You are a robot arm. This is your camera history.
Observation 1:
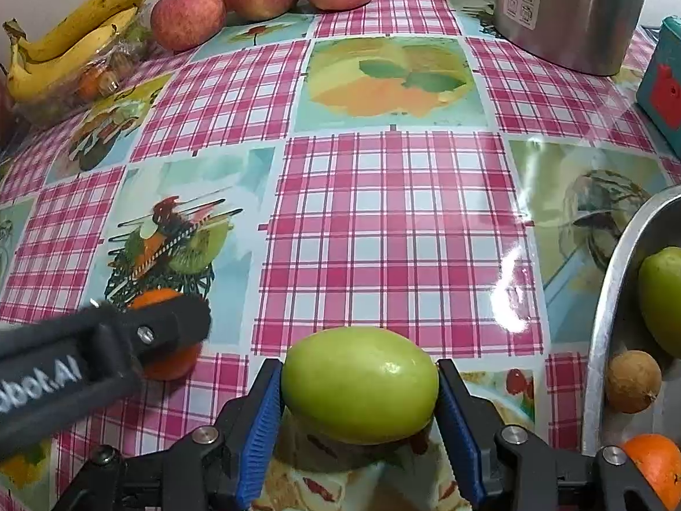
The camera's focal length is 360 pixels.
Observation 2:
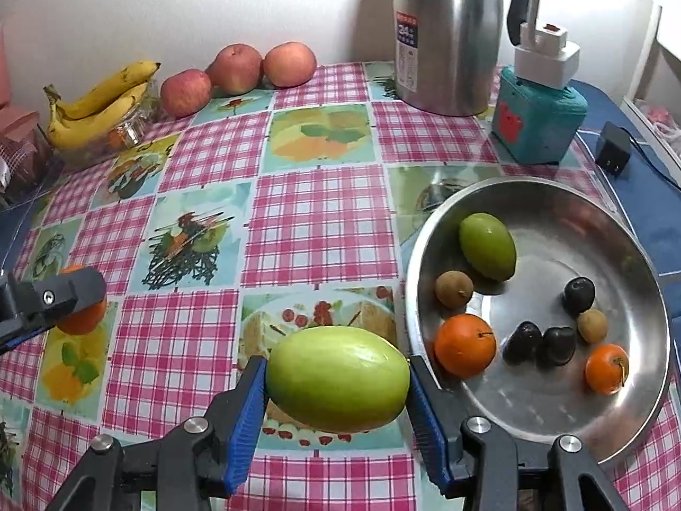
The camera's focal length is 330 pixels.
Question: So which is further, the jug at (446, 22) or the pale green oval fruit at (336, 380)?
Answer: The jug

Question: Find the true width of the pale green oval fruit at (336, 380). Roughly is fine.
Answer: ~49 mm

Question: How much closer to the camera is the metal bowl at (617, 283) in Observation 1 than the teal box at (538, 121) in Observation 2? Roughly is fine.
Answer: 126 mm

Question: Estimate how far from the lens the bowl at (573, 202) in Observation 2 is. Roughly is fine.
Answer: ~223 mm

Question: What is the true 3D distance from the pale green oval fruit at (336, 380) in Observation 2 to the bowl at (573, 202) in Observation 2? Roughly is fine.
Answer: ~264 mm

